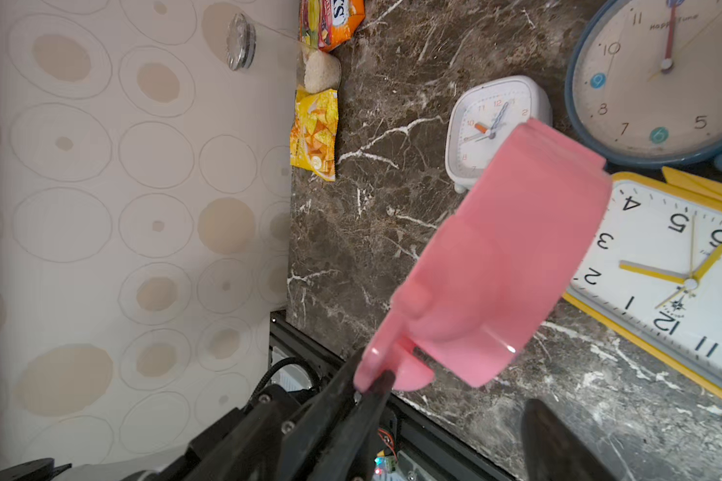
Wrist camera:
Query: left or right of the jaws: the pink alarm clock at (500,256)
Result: Right, that's it.
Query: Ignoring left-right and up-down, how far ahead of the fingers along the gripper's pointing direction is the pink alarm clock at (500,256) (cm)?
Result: 2.3 cm along the approach axis.
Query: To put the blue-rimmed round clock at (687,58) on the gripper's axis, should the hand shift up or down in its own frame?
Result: You'd move up.
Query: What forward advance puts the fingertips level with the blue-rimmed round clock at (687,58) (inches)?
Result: Approx. 6.8 in.
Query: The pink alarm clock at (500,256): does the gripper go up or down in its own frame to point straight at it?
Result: It's up in the gripper's frame.
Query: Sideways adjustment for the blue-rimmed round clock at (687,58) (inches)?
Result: About 7.2 in to the right, I think.
